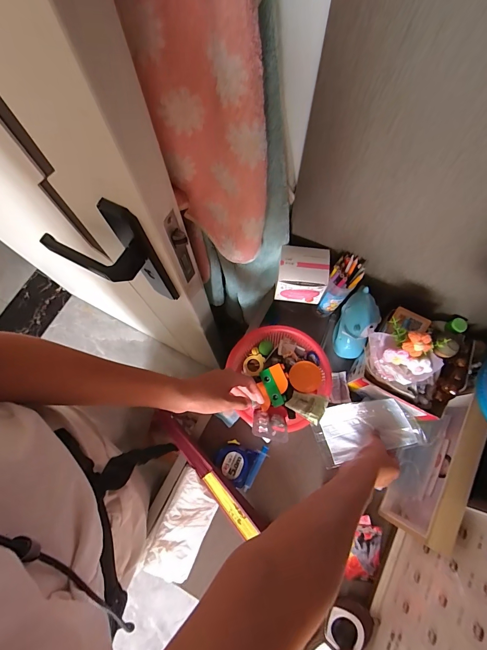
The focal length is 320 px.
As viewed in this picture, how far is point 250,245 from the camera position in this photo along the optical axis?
1.468 ft

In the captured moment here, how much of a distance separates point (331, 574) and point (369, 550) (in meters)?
0.300

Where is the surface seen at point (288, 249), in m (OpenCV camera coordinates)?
(0.072, -0.123, 0.524)

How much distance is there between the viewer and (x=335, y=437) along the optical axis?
56.6cm

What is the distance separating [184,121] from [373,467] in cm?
47.6

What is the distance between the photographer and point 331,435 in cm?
56.9

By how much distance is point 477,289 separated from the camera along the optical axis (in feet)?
1.459

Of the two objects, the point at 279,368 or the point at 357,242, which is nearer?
the point at 357,242

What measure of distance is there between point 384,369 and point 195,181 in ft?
1.239

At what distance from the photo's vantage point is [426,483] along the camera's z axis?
1.589 feet

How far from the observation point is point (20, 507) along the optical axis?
0.261m

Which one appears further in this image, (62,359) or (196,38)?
(62,359)

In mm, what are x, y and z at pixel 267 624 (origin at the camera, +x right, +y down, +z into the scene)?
(18, 222, 239)

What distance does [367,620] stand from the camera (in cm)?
47.3

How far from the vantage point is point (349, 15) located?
25.3 cm

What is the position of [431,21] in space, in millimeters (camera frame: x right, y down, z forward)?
(138, -222, 236)

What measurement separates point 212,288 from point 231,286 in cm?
3.8

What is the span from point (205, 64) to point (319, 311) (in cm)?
43.8

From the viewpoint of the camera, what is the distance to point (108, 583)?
35.7 cm

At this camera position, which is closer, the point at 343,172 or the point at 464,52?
the point at 464,52

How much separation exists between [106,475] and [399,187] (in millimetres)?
467

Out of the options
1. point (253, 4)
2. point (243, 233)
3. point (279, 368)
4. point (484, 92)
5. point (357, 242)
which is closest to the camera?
point (253, 4)

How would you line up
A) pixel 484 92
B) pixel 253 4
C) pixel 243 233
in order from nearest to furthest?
pixel 253 4 < pixel 484 92 < pixel 243 233
